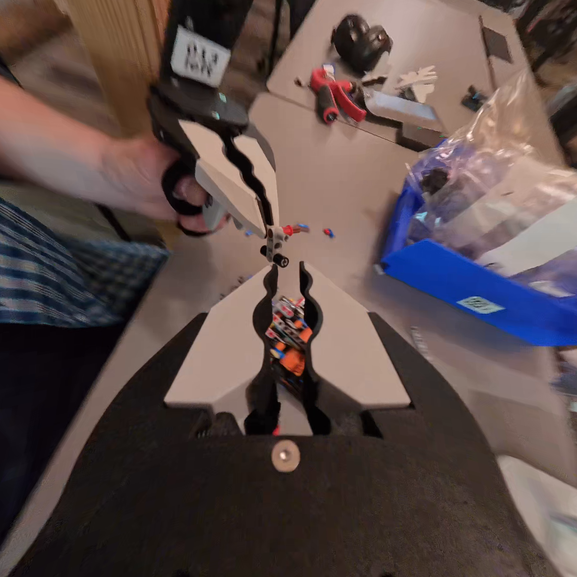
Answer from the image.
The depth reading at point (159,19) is 36.0cm.
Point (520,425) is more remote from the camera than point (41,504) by 10.9cm.
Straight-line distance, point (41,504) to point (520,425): 52.3cm.
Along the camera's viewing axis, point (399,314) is 34.7cm out.
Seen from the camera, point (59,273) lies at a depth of 26.7cm.
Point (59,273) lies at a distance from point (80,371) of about 11.1cm.
